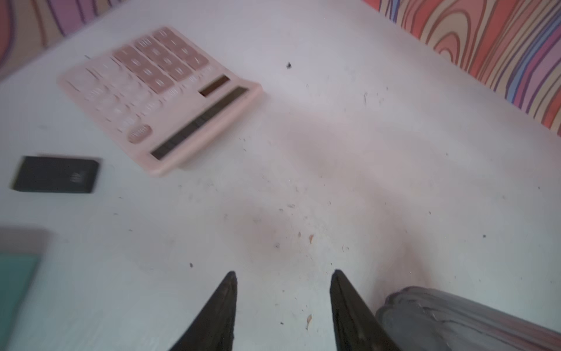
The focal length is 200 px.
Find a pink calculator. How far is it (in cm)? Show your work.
Pixel: (161, 97)
Endpoints: (110, 136), (198, 48)
Size in pixels = √((198 - 110)² + (136 - 48)²) = 124 px
True size ≈ 11.9 cm
Distance = focal length · true size / size in pixels = 200 · 11.9 / 124 = 19.2 cm
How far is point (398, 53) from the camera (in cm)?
34.0
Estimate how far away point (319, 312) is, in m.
0.172
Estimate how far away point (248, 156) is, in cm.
20.4
